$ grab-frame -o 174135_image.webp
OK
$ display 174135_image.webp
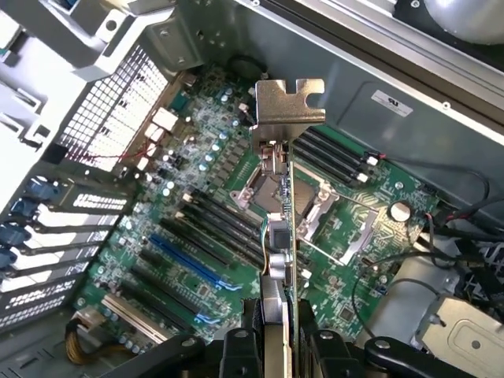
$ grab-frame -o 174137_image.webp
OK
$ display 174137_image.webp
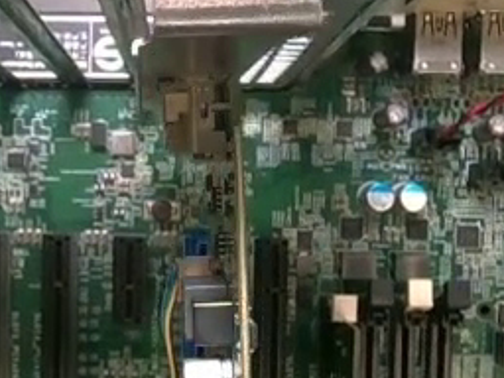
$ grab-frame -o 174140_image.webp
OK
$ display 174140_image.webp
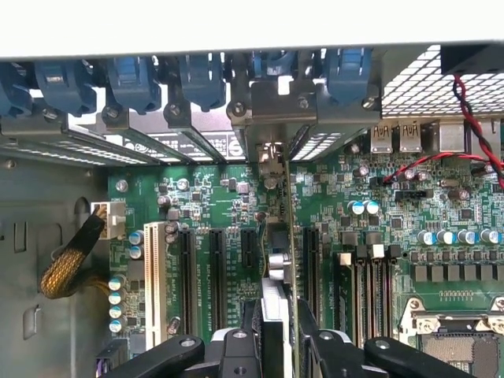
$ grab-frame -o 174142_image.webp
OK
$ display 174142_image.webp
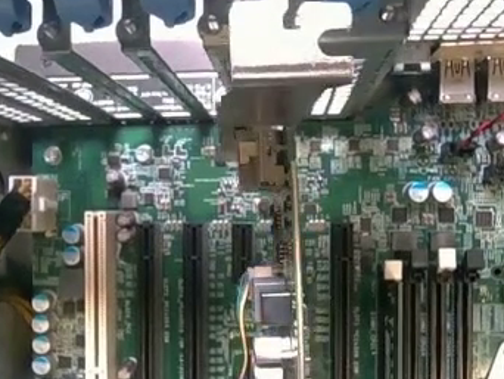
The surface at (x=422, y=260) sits 22.4 cm from the camera.
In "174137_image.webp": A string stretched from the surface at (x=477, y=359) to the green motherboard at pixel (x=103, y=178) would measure 12.2 cm.
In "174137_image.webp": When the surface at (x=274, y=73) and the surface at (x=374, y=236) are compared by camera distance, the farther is the surface at (x=374, y=236).
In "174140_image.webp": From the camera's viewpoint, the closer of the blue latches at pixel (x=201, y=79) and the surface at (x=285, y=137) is the blue latches at pixel (x=201, y=79).
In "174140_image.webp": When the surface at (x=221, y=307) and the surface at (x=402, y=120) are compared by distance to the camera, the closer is the surface at (x=402, y=120).
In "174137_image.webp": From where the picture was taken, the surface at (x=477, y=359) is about 23.6 cm away.
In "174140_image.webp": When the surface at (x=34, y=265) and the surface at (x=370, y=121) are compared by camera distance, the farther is the surface at (x=34, y=265).
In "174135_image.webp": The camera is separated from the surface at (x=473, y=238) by 32.4 cm.
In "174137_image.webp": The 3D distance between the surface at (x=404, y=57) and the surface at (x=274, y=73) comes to 4.7 cm.
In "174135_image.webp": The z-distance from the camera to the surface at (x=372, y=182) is 33.3 cm.
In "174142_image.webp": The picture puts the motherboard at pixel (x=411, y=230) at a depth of 24.4 cm.
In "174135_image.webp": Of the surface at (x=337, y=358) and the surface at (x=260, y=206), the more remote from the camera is the surface at (x=260, y=206).
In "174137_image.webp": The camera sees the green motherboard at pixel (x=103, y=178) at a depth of 22.7 cm.
